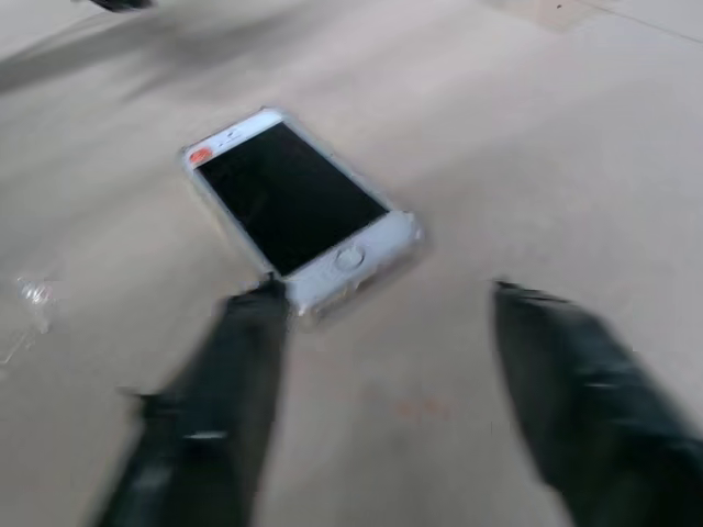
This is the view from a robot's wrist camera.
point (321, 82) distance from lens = 0.231m
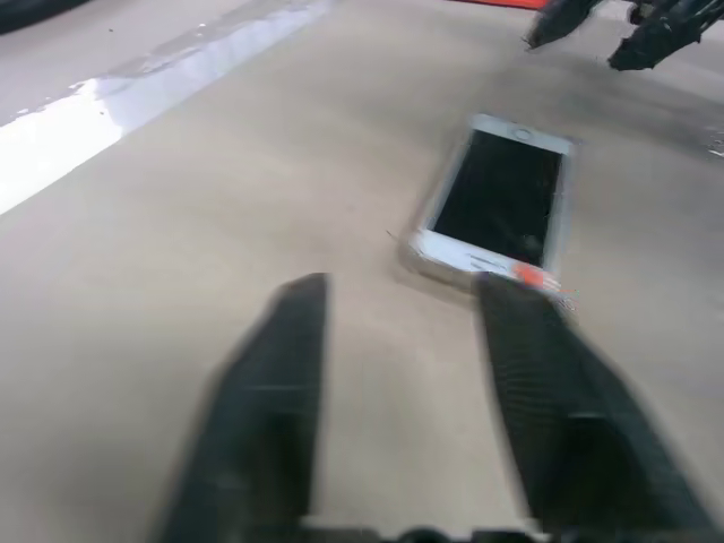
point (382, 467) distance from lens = 0.108m
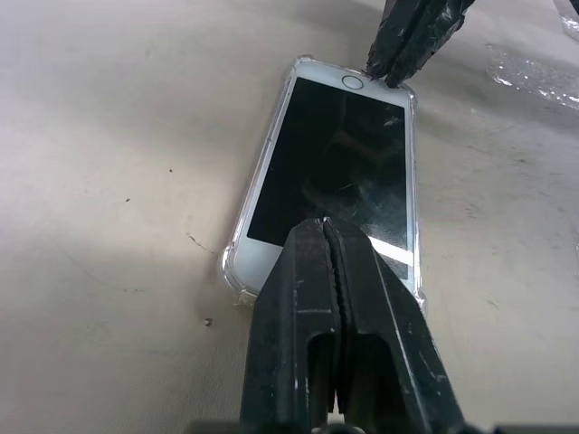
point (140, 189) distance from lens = 0.111m
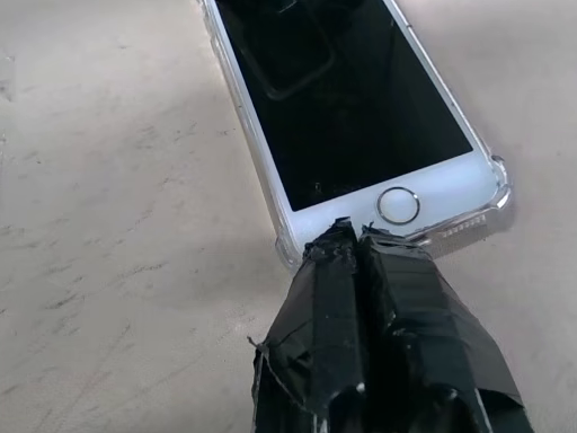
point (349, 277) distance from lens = 0.073m
